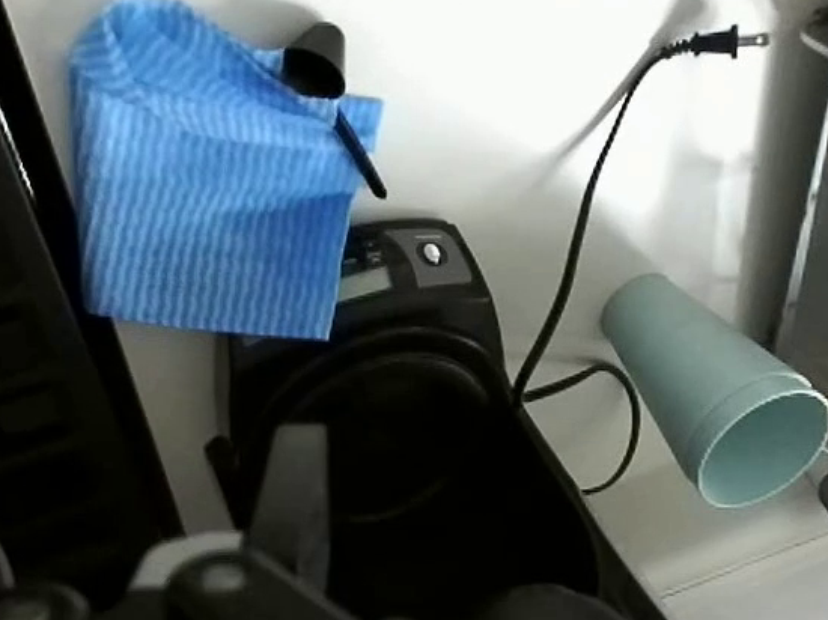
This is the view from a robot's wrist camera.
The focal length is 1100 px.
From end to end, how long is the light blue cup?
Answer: I'd guess 0.160 m.
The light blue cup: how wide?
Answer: 0.073 m, roughly.
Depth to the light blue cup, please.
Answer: Somewhere near 0.610 m.
